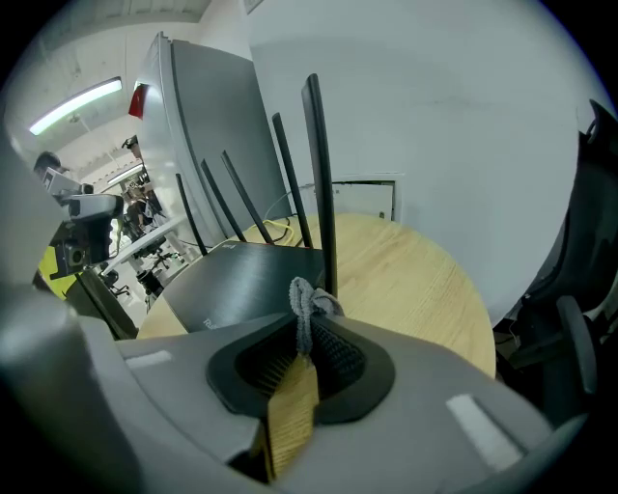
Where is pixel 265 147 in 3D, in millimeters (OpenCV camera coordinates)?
(-205, -455, 597)

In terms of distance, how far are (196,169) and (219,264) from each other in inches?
13.88

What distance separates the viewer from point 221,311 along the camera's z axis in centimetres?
13.1

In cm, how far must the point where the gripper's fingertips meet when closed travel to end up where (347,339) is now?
4.8

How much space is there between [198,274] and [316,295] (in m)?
0.20

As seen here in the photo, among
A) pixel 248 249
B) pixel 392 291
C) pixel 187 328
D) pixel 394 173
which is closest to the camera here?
pixel 187 328

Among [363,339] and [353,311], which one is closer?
[363,339]

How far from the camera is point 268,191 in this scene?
2.163 feet

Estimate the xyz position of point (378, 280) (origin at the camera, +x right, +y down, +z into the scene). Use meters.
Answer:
(0.092, 0.049, 0.180)

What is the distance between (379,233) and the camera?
0.27 meters

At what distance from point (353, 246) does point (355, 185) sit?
0.615ft

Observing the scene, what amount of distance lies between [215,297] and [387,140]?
0.42 meters

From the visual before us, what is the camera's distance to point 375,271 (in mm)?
193

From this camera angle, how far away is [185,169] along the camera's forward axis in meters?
0.32

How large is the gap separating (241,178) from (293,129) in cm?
26.9

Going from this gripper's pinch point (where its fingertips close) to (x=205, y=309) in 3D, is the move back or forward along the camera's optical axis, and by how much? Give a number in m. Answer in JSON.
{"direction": "forward", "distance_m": 0.029}

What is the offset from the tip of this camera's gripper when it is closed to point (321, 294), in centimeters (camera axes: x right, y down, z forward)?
(1.7, -1.2, 0.6)

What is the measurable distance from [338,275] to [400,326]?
0.10 meters

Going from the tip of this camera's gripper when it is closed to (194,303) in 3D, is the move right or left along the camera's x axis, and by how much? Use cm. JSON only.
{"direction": "left", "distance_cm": 13.5}

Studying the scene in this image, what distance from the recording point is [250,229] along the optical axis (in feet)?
1.44

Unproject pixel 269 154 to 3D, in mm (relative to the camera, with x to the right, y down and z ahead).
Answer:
(-188, -432, 631)

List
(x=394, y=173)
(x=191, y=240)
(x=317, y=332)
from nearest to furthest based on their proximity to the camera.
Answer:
(x=317, y=332) → (x=394, y=173) → (x=191, y=240)

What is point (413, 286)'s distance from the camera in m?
0.15

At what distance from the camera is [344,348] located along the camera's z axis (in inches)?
2.59

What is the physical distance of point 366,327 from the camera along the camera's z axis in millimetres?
79

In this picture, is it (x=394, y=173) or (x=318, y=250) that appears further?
(x=394, y=173)

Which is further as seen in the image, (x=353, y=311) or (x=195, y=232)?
(x=195, y=232)
